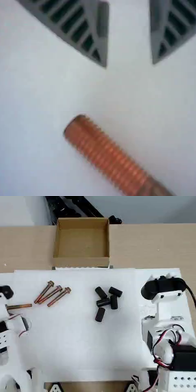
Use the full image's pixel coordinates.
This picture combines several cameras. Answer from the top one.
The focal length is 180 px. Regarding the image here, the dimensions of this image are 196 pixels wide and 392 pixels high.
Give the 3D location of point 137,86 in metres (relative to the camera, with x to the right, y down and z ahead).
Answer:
(0.029, -0.009, 0.136)

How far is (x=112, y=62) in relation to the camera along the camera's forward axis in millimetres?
134

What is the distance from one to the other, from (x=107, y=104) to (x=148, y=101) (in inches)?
1.21

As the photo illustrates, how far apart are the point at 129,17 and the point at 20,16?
0.076m

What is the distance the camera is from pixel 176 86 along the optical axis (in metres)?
0.136

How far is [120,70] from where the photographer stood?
0.134 meters

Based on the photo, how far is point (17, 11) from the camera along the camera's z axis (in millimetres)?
127

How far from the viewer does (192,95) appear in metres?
0.137

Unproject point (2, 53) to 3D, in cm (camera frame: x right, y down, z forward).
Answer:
(-7.0, -3.2, 13.3)

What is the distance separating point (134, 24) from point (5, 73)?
100 mm

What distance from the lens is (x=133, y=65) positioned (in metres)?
0.134

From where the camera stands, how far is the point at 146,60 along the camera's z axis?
133 millimetres

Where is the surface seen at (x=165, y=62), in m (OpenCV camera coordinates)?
(0.047, -0.025, 0.133)

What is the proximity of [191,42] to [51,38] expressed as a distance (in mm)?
98

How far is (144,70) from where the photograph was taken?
0.440 ft

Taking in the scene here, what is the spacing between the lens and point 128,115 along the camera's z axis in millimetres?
141
